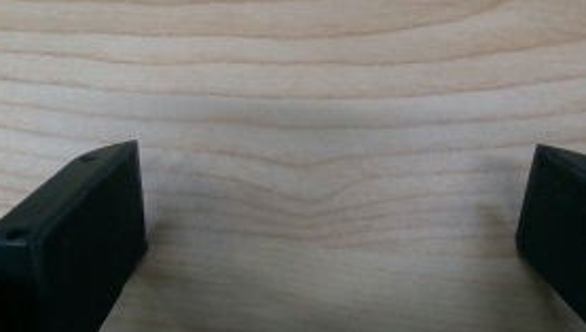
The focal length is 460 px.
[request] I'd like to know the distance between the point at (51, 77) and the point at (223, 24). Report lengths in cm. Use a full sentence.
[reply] The segment joining the point at (51, 77) and the point at (223, 24) has a length of 4.8 cm.
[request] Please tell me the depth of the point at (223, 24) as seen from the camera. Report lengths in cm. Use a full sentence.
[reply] The point at (223, 24) appears at a camera distance of 12.8 cm.
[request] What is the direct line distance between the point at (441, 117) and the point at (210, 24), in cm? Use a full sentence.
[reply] In the real scene, the point at (441, 117) and the point at (210, 24) are separated by 6.8 cm, point to point.
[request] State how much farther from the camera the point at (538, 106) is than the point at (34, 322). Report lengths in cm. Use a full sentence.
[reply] Seen from the camera, the point at (538, 106) lies further off than the point at (34, 322) by about 5.7 cm.
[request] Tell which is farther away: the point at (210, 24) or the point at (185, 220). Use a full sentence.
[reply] When the point at (210, 24) and the point at (185, 220) are compared by camera distance, the farther is the point at (210, 24).
